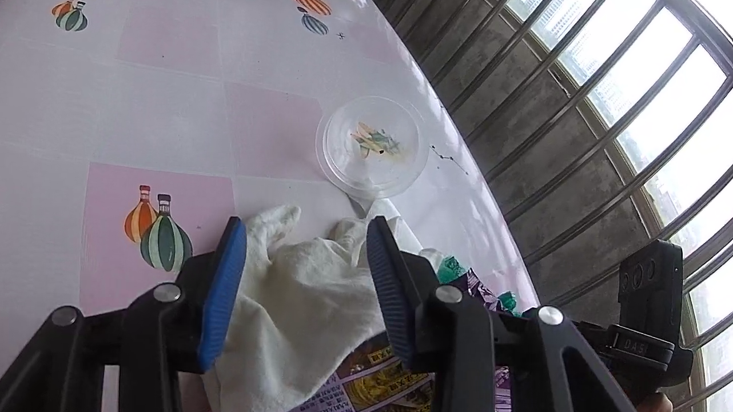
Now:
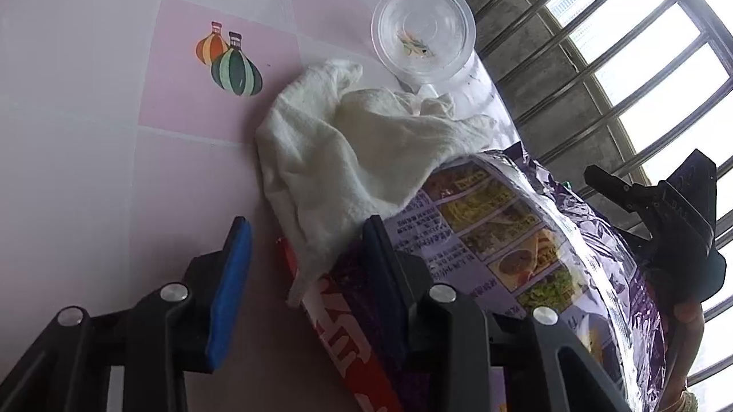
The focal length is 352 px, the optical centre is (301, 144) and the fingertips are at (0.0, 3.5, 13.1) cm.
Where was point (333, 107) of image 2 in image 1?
[264, 270]
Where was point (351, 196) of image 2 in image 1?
[258, 391]
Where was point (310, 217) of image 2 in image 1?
[227, 402]
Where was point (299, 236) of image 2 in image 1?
out of view
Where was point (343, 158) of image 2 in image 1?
[259, 343]
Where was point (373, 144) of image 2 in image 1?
[299, 314]
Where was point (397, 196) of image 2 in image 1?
[307, 384]
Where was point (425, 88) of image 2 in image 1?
[378, 203]
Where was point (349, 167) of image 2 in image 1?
[263, 354]
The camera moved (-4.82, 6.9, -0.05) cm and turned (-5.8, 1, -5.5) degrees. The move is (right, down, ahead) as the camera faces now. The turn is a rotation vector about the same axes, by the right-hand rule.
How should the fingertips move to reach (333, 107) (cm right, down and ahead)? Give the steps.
Match in image 1: (264, 270)
Lens distortion: small
Without the rotation = (264, 270) rotated by (5.8, -1, 5.5) degrees = (249, 227)
Parallax in y = 227 − 107 = 120 px
Pixels from centre = 227 − 144 = 83 px
Depth = (focal length × move down − pixels from centre × move ahead) ÷ parallax = (352 × 6.9 − 83 × (-0.05)) ÷ 120 = (2428.8 − (-4.15)) ÷ 120 = 2432.95 ÷ 120 = 20.3 cm
Right of the camera = (x − centre x) × depth ÷ focal length = (333 − 301) × 20.3 ÷ 352 = 1.8 cm
Down from the camera = (y − centre y) × depth ÷ focal length = (107 − 144) × 20.3 ÷ 352 = -2.1 cm
Offset = (right, down, depth) − fingertips = (1.8, -2.1, 20.3) − (0.0, 3.5, 13.1) = (1.8, -5.6, 7.2) cm
Between the fingers? no
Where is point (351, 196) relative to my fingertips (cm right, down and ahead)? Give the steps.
Match in image 1: (258, 391)
Lens distortion: too large to triangulate
Depth by eye ≈ 13.1 cm
Right of the camera = (x − centre x) × depth ÷ focal length = (351 − 301) × 13.1 ÷ 352 = 1.9 cm
Down from the camera = (y − centre y) × depth ÷ focal length = (196 − 144) × 13.1 ÷ 352 = 1.9 cm
Offset = (right, down, depth) − fingertips = (1.9, 1.9, 13.1) − (0.0, 3.5, 13.1) = (1.9, -1.6, 0.0) cm
Between the fingers? maybe
